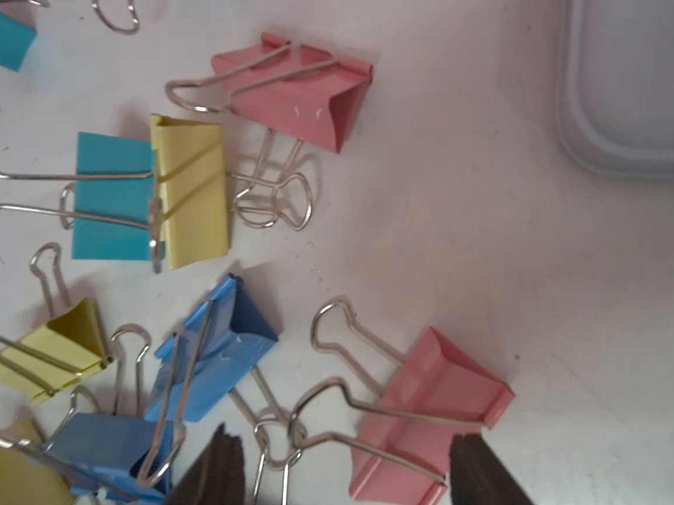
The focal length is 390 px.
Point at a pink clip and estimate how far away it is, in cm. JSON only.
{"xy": [309, 104], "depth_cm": 13.8}
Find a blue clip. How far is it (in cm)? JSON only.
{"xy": [239, 341], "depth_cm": 14.7}
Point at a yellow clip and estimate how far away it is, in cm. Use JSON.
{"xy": [185, 140], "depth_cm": 15.0}
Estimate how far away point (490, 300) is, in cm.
13.5
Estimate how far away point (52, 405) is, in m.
0.202
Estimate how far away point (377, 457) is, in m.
0.144
